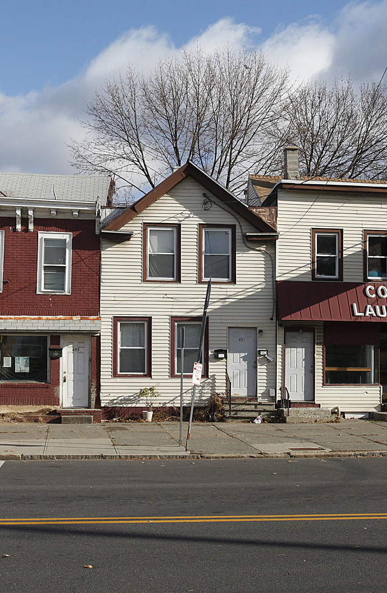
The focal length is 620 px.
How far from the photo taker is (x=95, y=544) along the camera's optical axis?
6.94 meters

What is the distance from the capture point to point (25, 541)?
22.9 feet

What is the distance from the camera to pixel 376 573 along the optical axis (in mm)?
6171

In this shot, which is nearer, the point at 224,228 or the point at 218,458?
the point at 218,458

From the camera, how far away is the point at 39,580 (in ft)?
19.0

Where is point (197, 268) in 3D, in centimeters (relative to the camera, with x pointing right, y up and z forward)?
(13, 91, 2009)

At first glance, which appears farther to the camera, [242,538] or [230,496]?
[230,496]

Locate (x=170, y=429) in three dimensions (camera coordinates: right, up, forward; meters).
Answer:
(-0.67, -3.76, 17.72)

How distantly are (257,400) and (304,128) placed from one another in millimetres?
18982

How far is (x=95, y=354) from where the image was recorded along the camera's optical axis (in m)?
19.3

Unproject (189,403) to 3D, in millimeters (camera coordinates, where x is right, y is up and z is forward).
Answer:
(-129, -3384, 19750)

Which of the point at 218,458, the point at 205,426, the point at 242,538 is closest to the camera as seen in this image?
the point at 242,538

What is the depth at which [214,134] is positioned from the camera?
3309 centimetres

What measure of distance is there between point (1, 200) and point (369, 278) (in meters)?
12.1

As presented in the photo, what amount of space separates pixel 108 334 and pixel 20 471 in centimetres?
826

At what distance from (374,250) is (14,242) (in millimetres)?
11746

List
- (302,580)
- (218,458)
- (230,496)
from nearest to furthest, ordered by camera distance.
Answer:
(302,580) → (230,496) → (218,458)

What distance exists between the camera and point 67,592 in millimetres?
5573

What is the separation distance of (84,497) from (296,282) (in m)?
12.3

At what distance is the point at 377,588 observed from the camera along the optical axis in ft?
19.1

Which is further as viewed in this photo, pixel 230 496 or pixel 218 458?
pixel 218 458

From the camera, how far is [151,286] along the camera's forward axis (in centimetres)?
1982

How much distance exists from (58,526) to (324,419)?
1357cm
